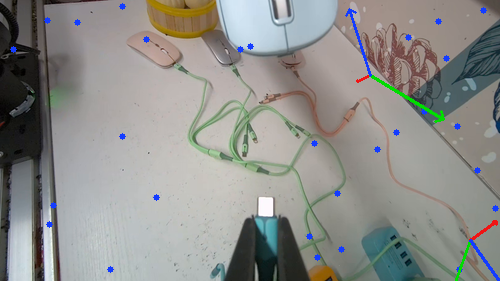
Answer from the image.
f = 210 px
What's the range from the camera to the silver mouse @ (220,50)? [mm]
464 millimeters

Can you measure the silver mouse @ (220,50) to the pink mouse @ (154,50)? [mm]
136 millimeters

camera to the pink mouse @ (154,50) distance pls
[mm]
431 millimeters

